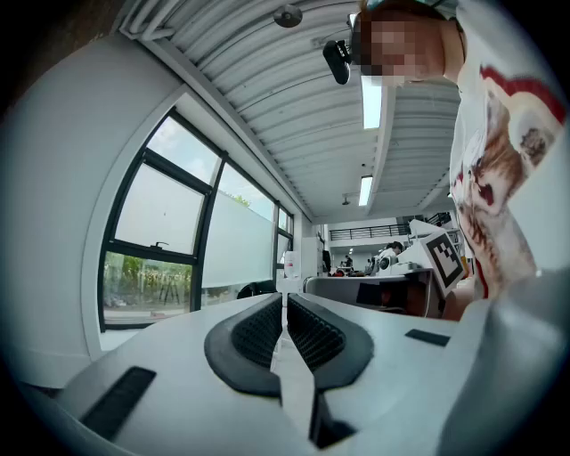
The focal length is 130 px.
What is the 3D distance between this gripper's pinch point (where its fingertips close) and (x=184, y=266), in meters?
1.60

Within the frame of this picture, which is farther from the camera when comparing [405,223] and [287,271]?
[405,223]

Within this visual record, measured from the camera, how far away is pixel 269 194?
2.96 m

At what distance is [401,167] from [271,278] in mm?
3542

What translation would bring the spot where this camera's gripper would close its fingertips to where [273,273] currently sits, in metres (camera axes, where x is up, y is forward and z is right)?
(-0.957, 2.634, -0.261)

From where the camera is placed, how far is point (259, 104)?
134.8 centimetres

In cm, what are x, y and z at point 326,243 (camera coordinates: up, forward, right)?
(-63.4, 478.3, 149.2)

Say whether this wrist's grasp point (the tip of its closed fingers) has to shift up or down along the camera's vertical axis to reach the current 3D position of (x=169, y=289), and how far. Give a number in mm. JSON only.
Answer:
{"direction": "down", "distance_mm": 581}

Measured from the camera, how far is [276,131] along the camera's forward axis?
1757 millimetres

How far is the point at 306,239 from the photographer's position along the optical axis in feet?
11.83

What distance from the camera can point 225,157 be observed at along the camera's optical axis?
173.9cm

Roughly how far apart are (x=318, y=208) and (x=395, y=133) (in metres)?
3.07

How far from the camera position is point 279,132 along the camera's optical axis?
5.824ft

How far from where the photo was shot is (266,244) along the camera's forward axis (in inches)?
107.22

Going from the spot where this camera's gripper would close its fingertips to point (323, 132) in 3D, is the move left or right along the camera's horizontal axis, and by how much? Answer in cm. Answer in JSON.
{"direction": "right", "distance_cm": 55.5}

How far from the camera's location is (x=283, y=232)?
3.41m

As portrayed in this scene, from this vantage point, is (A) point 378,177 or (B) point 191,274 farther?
(A) point 378,177

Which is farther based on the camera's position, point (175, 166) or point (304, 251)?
point (304, 251)

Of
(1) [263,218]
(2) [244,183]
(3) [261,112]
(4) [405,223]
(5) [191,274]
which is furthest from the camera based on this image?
(4) [405,223]

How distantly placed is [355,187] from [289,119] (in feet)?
7.48

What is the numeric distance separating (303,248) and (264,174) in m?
2.15

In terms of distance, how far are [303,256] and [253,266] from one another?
62.68 inches

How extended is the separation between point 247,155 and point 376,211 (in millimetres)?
4186

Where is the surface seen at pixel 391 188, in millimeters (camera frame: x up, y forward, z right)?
(953, 2781, 2642)

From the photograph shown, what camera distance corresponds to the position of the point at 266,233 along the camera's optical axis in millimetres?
2766

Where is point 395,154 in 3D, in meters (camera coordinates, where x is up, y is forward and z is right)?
(1.293, 1.831, 1.975)

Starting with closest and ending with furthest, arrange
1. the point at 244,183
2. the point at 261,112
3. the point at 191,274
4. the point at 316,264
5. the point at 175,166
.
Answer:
the point at 175,166 < the point at 191,274 < the point at 261,112 < the point at 244,183 < the point at 316,264
